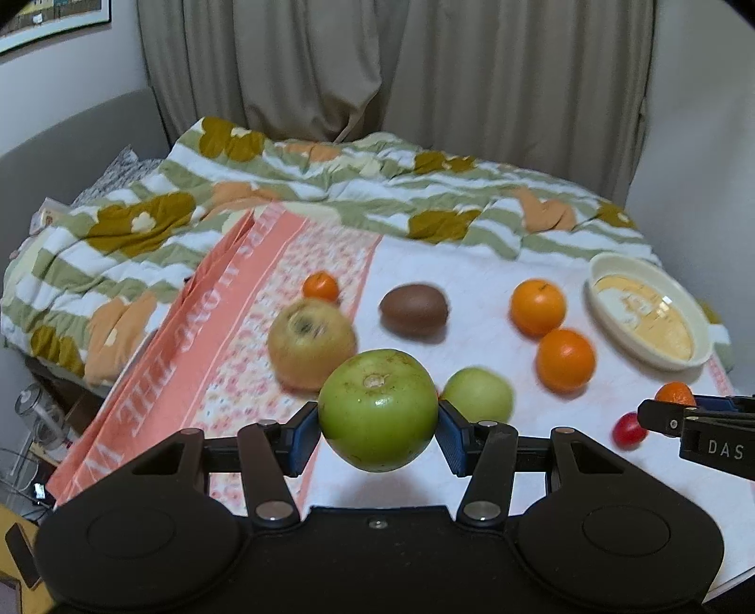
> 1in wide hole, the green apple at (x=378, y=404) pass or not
no
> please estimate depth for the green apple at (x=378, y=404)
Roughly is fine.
Looks like 5in.
